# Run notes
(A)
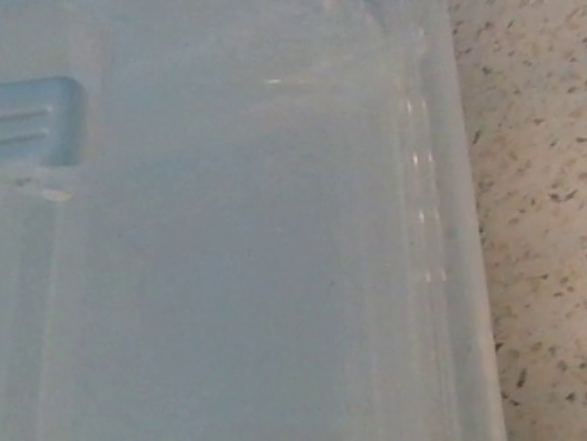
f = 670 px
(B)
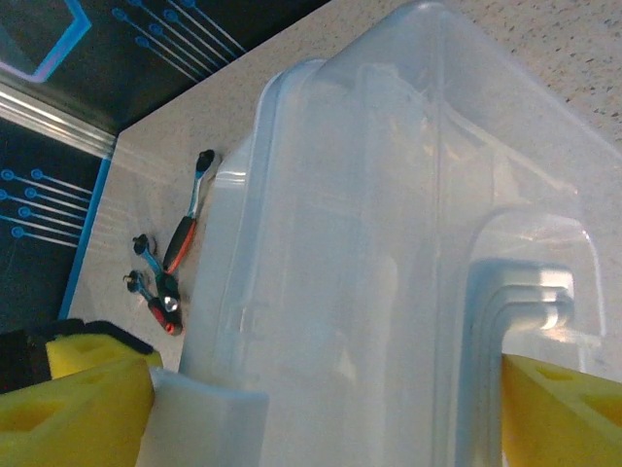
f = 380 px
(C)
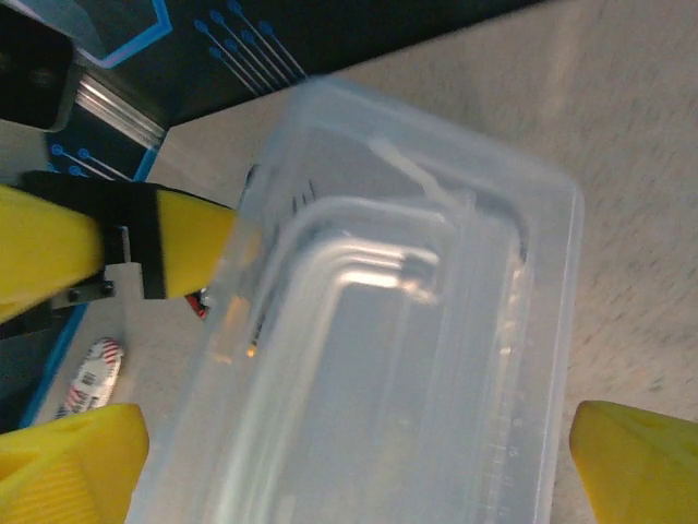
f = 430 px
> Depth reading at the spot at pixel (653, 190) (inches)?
approx. 11.1 inches
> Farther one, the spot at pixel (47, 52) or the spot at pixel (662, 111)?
the spot at pixel (662, 111)
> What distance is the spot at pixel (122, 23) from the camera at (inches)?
approx. 23.9 inches
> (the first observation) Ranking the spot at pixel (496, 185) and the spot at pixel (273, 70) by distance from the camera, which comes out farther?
the spot at pixel (273, 70)
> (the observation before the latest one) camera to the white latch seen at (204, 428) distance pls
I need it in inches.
approx. 3.3 inches
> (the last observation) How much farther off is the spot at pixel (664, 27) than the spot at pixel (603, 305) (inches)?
approx. 2.0 inches
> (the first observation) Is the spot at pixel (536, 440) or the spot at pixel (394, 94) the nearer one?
the spot at pixel (536, 440)
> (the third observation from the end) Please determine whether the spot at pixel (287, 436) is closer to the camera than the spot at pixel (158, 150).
yes
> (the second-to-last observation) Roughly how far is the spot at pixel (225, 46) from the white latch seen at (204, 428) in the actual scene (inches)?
approx. 20.1 inches
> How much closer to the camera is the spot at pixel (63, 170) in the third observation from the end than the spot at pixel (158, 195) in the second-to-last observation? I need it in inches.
13.0 inches
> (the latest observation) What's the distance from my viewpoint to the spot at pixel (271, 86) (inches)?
approx. 25.4 inches
